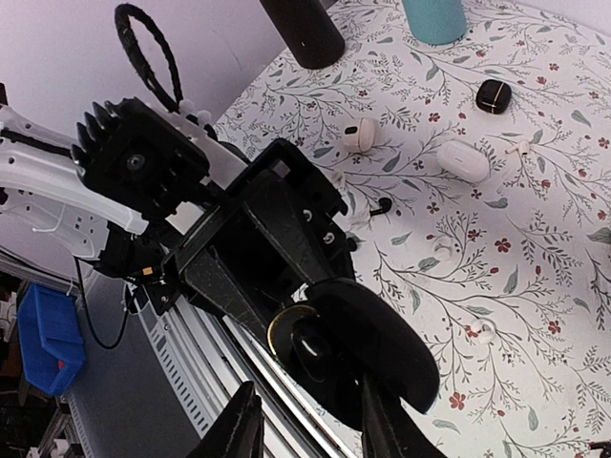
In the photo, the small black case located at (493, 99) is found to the right of the gripper.
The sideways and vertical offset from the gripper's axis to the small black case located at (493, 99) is 9.3 inches right and 3.4 inches up.
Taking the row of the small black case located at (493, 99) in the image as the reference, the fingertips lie below it.
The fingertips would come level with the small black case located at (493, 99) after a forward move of 12.5 inches.
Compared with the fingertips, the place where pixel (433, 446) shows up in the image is lower.
